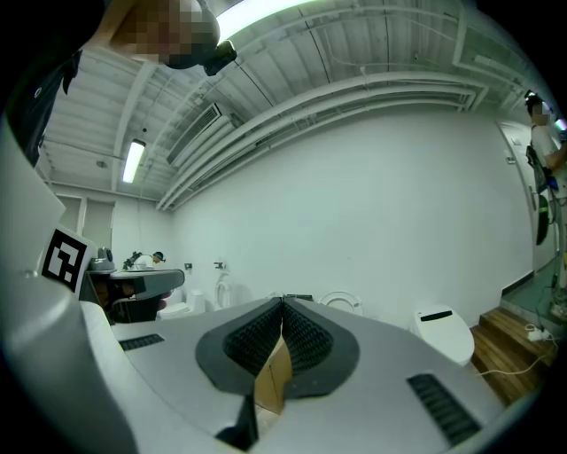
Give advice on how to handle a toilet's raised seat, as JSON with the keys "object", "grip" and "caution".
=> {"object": "raised toilet seat", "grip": "hold the front edge of the seat", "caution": "lower it slowly so it does not slam"}
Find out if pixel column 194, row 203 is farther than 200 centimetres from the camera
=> yes
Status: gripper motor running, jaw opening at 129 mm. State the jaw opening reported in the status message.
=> The reported jaw opening is 129 mm.
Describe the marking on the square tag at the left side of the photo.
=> black and white blocky fiducial pattern
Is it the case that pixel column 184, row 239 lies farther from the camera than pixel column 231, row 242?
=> yes
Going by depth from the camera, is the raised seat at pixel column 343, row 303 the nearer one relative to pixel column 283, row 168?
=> yes
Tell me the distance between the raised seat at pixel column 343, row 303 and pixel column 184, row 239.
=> approximately 306 centimetres
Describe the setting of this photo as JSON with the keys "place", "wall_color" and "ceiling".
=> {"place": "indoor room with several toilets", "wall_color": "white", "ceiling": "exposed pipes and strip lights"}
